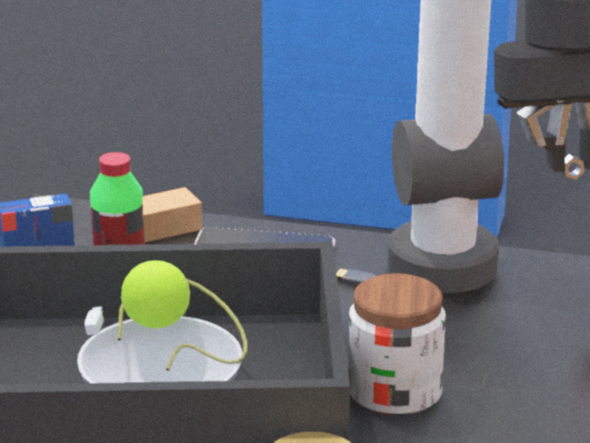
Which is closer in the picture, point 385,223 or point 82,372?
point 82,372

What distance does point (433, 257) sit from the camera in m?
1.736

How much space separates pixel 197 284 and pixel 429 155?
258 mm

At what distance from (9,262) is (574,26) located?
0.630 meters

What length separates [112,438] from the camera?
146.0cm

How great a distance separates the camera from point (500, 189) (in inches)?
67.43

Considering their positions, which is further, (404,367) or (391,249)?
(391,249)

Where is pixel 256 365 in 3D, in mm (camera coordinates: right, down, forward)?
(-35, 132, 1614)

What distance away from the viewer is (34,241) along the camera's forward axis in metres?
1.750

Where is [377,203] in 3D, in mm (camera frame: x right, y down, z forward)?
(150, -33, 3190)

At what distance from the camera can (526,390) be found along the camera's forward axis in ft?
5.183

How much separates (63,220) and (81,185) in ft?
5.382

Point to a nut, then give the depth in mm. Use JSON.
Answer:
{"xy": [578, 170], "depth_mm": 1358}

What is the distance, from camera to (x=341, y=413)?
145.6 cm

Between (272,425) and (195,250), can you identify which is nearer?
(272,425)

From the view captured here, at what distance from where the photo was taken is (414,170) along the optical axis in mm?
1684

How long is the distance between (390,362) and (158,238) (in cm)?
41.4

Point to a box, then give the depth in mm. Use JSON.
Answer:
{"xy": [171, 214], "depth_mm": 1840}

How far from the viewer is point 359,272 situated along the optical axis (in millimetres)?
1765
